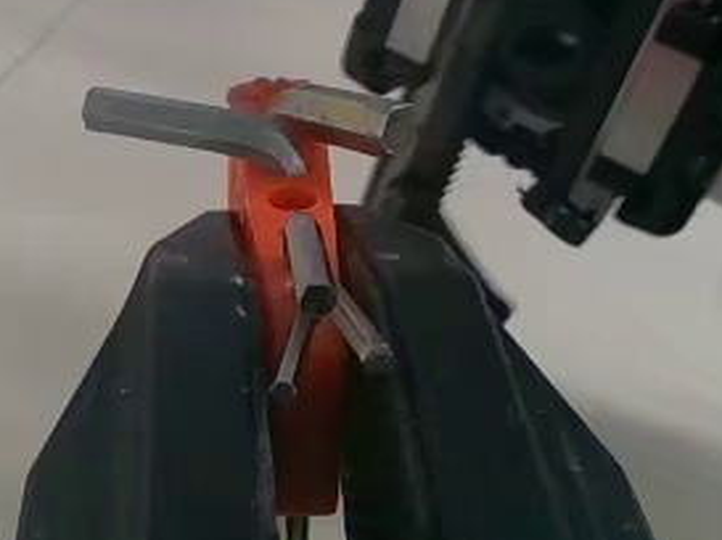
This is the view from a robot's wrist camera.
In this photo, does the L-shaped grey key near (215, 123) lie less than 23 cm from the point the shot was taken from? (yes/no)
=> Yes
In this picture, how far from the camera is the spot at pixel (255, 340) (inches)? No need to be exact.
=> About 3 in
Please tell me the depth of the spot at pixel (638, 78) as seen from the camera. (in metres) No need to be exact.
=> About 0.16 m
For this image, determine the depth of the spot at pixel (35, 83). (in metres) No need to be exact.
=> About 0.45 m
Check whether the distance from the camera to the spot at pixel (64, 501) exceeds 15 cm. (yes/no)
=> No
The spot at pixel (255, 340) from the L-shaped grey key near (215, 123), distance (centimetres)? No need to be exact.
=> About 3 cm
